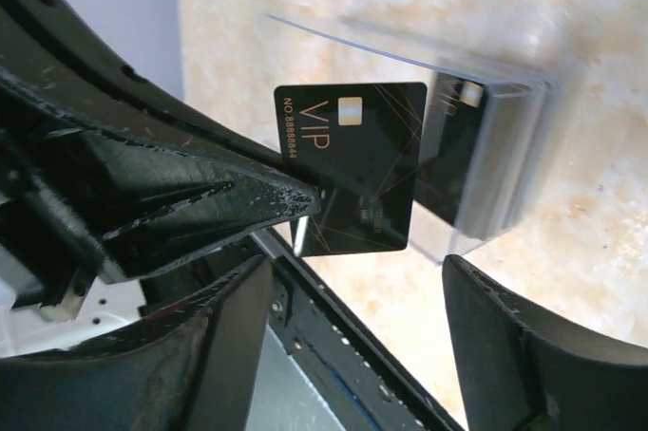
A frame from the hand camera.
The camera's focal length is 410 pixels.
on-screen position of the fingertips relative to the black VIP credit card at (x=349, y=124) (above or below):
below
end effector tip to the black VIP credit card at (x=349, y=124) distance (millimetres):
52
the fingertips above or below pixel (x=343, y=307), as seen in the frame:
above
